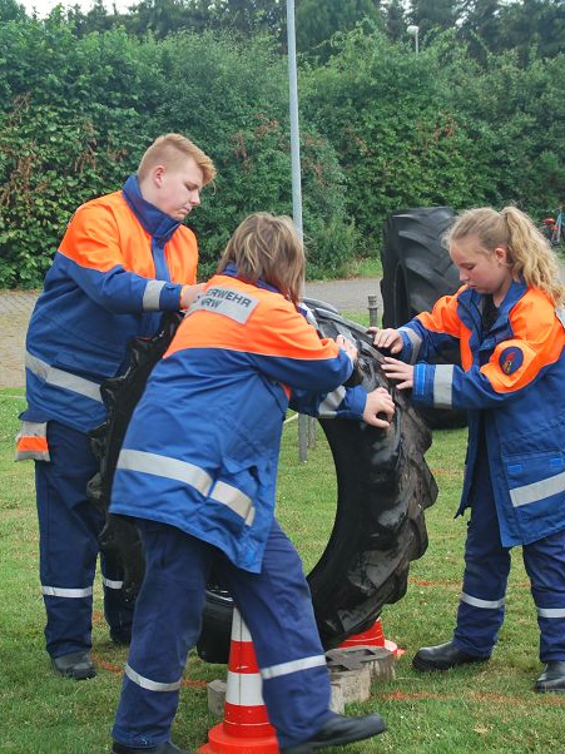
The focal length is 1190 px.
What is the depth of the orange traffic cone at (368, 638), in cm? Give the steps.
Edge pixels: (340, 644), (405, 653)
Real size: about 26.0 cm
Size in the image = sqrt((405 - 340)^2 + (653 - 644)^2) = 66 px
Distance = focal length * real size / size in the image = 1190 * 26.0 / 66 = 468.8 cm
